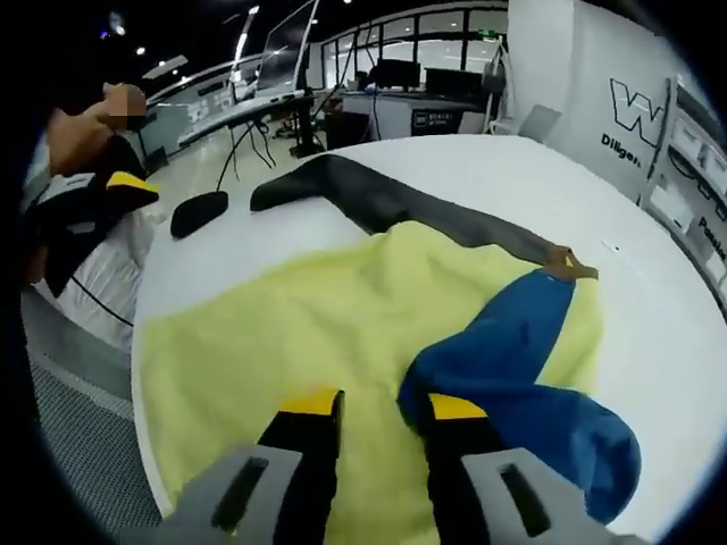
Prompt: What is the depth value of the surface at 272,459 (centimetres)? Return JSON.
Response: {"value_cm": 5.6}

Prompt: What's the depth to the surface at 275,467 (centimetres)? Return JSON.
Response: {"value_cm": 5.3}

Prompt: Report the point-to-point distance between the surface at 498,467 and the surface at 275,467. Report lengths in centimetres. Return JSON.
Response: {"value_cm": 7.0}

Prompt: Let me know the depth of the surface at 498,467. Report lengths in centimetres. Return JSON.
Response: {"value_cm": 5.2}

